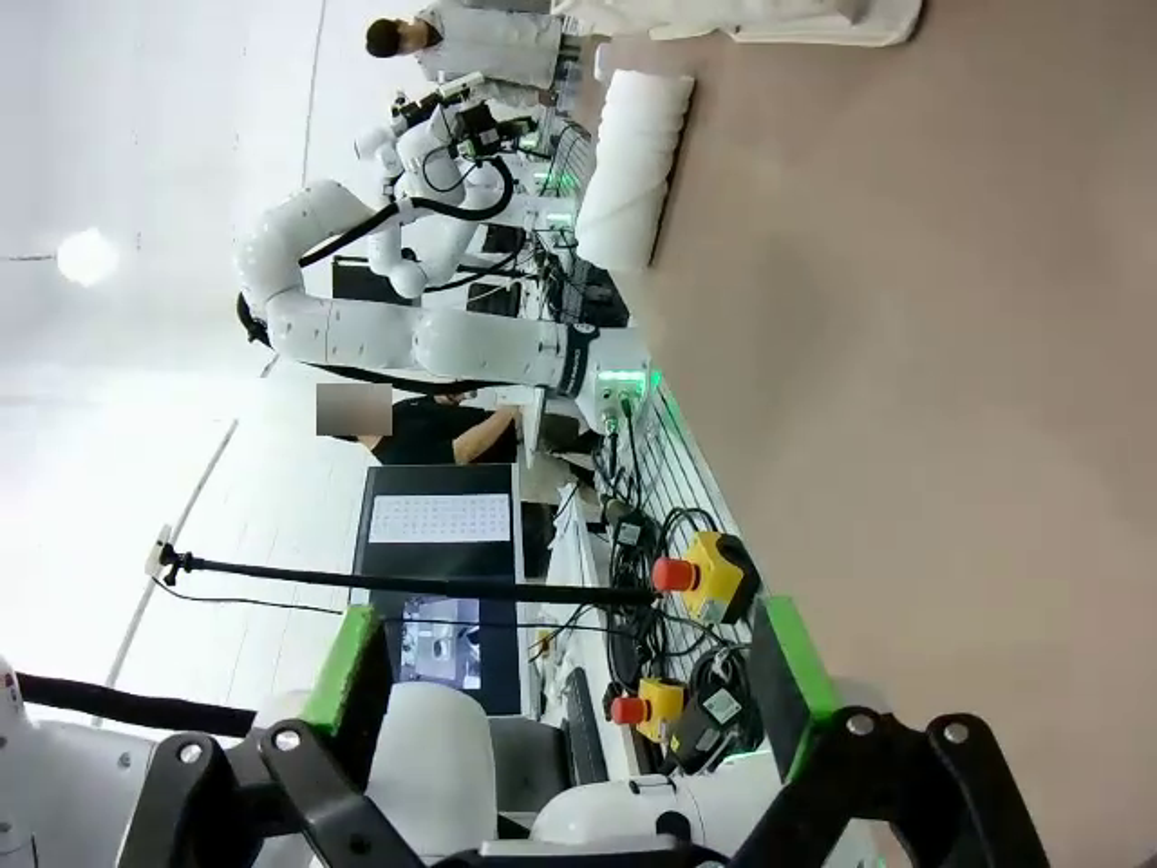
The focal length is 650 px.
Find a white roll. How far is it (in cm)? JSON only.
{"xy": [644, 109], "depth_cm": 57.4}
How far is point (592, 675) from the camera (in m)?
1.170
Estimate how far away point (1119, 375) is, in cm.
16.2
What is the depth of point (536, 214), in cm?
216.0
